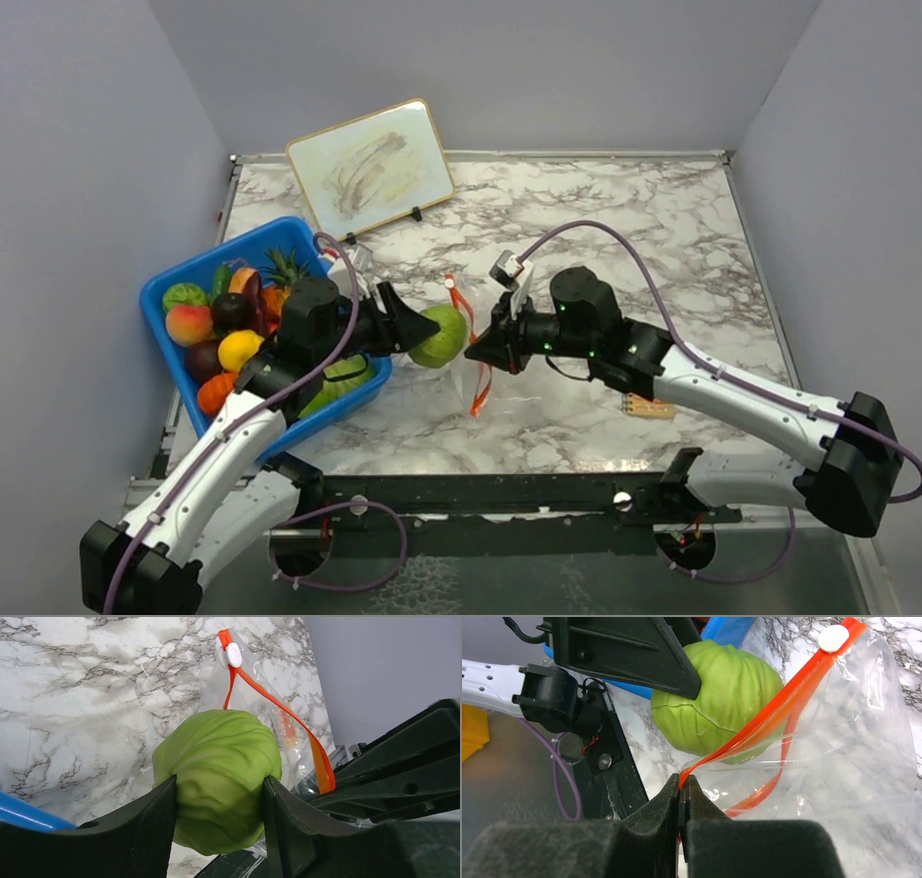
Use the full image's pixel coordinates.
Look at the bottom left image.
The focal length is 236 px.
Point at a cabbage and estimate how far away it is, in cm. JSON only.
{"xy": [217, 742], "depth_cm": 13.6}
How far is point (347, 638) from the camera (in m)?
0.68
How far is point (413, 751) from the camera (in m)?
0.16
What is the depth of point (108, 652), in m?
0.29
